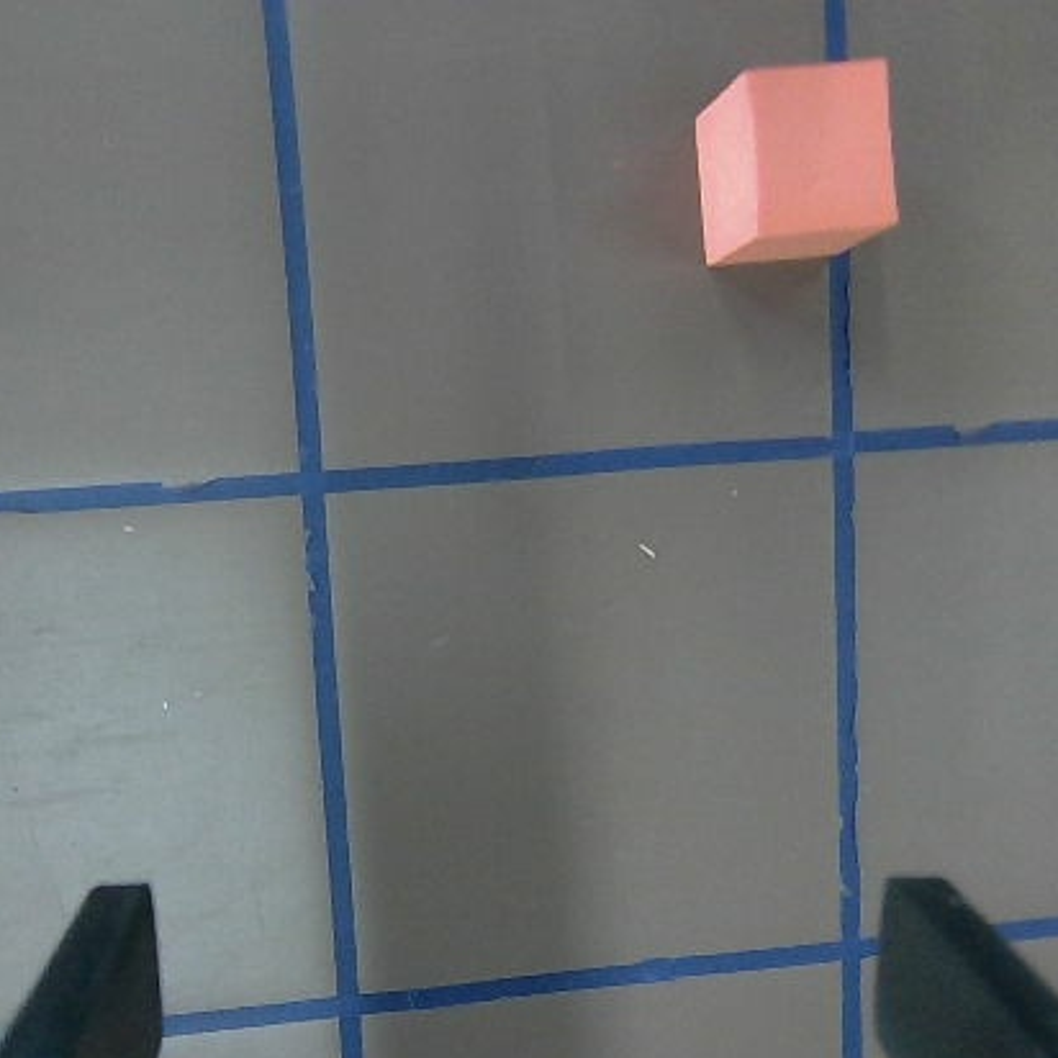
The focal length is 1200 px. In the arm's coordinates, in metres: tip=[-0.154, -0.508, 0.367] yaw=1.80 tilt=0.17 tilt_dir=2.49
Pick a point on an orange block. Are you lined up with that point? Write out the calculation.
Orange block: pixel (794, 139)
Going straight down, the gripper lands at: (366, 615)
Offset right in the picture ~ 0.165 m
Offset up in the picture ~ 0.188 m
Picture right, in the arm's axes = (cos(yaw), sin(yaw)) = (cos(1.80), sin(1.80)) = (-0.227, 0.974)
Picture up, in the arm's axes = (-sin(yaw), cos(yaw)) = (-0.974, -0.227)
Move = offset right * picture right + offset up * picture up = 0.165 * (-0.227, 0.974) + 0.188 * (-0.974, -0.227) = (-0.221, 0.118) m
Goal = tip + move = (-0.154, -0.508) + (-0.221, 0.118) = (-0.375, -0.390) m
Length of the move = sqrt((-0.221)**2 + 0.118**2) = 0.251 m
Lined up (within 0.02 m)? 0.251 >= 0.02, so no
